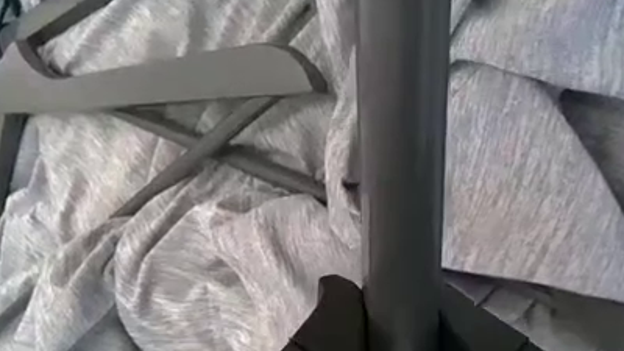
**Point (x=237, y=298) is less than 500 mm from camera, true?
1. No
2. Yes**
2

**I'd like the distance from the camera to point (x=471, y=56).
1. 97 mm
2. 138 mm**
2

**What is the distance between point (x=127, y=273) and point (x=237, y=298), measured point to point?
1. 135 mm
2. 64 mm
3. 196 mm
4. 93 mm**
2

